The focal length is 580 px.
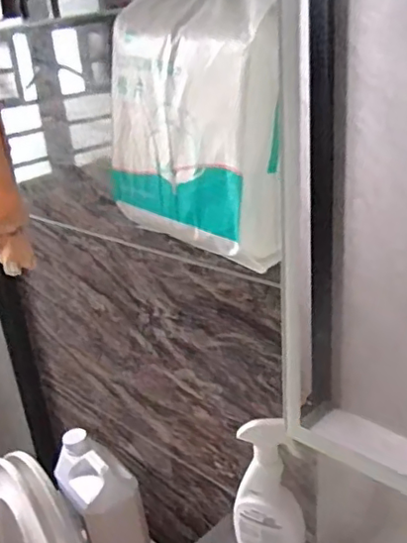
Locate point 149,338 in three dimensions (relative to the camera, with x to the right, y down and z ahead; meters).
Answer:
(-0.092, 0.115, 0.969)

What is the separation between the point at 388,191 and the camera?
1.978 meters

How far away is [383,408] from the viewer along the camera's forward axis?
2.140 metres

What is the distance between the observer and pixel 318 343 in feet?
7.902

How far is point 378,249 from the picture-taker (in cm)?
205.4

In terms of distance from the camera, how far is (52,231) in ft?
3.595

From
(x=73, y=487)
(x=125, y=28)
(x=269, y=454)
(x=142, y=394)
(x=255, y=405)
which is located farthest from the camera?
(x=142, y=394)

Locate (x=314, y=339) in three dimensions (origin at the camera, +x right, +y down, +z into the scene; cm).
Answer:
(45.6, 28.8, 241.0)

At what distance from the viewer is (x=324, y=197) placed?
7.120 feet

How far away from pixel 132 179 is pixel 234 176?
15.2cm

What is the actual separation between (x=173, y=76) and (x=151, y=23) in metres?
0.064

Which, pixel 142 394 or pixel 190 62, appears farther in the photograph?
pixel 142 394

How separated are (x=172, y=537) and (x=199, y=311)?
56.5cm

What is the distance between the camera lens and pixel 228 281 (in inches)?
31.19

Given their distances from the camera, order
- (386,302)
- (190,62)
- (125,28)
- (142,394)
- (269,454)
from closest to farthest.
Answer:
1. (190,62)
2. (125,28)
3. (269,454)
4. (142,394)
5. (386,302)

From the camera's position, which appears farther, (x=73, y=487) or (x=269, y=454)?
(x=73, y=487)

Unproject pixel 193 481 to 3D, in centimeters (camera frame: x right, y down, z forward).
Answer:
(-1.8, 38.3, 102.8)

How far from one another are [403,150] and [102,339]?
124.4 cm

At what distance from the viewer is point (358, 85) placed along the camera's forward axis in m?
1.943

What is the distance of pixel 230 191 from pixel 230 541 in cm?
55.0

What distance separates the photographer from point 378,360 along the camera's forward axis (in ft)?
6.989

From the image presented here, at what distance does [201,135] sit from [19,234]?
1.291ft
